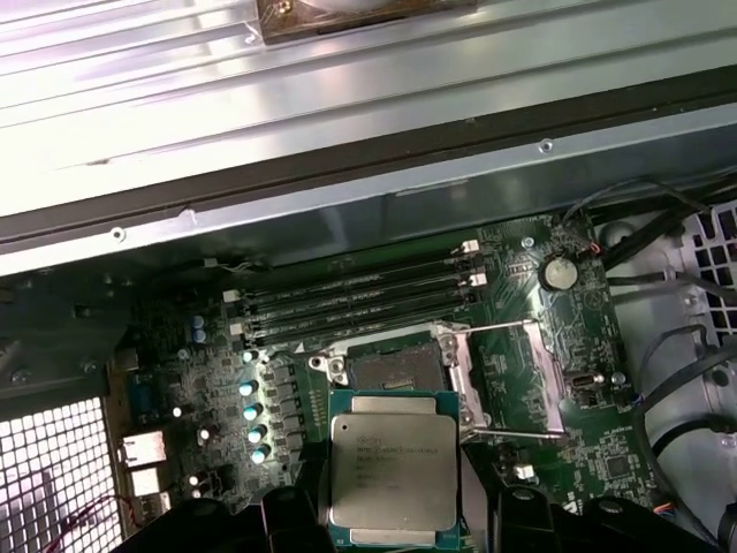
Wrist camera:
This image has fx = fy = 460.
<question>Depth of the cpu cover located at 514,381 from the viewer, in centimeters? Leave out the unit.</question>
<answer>28.3</answer>
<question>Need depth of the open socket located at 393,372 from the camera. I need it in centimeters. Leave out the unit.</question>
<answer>28.2</answer>
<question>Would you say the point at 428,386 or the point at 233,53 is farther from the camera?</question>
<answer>point at 233,53</answer>
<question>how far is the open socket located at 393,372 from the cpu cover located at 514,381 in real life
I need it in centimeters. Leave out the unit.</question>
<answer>7.6</answer>
